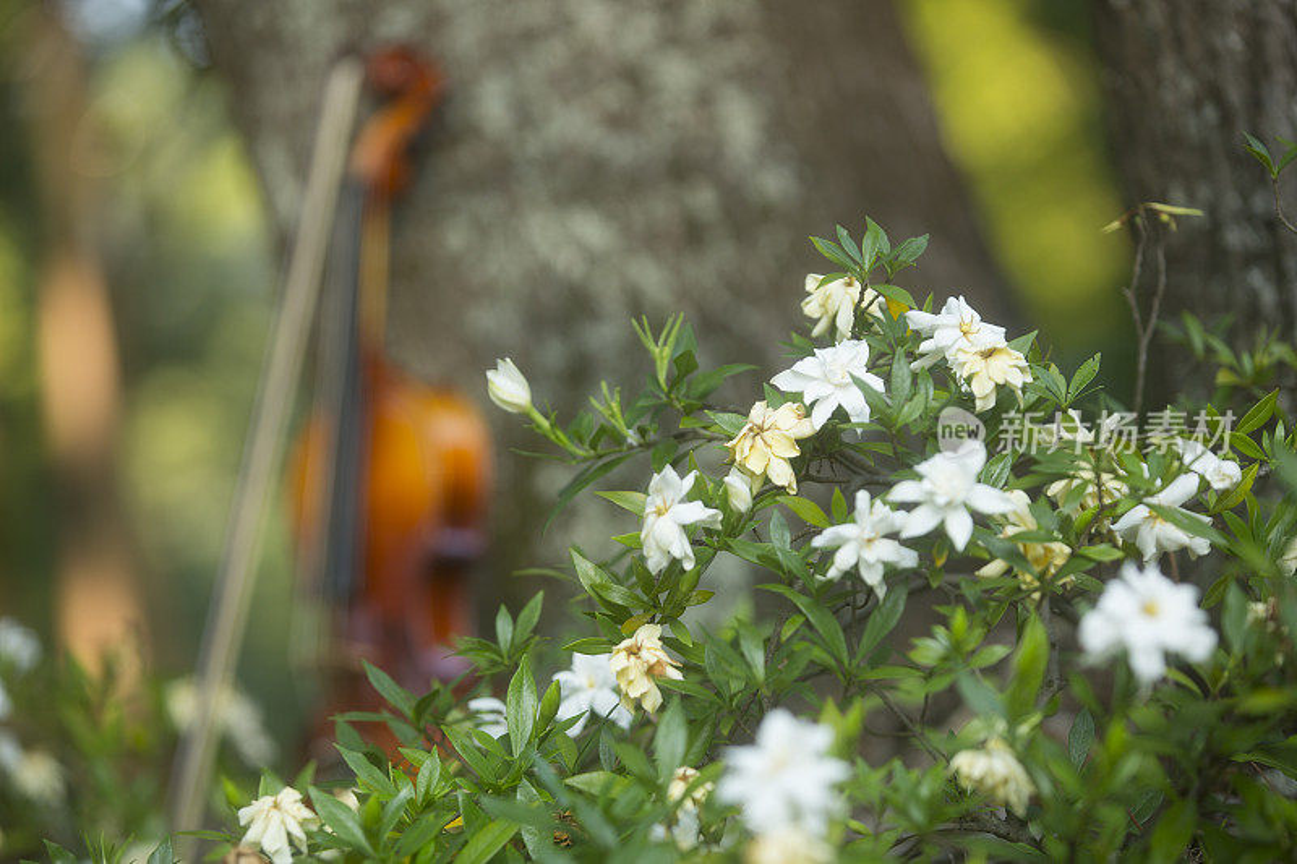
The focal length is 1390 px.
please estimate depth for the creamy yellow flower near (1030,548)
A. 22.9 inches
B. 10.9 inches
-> A
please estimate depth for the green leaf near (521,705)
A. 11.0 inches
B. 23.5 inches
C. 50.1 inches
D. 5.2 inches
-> B
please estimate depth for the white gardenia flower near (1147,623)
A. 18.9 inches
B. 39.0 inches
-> A
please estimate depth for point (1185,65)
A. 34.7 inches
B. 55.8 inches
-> A
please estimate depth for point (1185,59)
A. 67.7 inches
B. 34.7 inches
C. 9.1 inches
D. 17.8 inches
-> B
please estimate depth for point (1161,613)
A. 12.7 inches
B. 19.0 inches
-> B
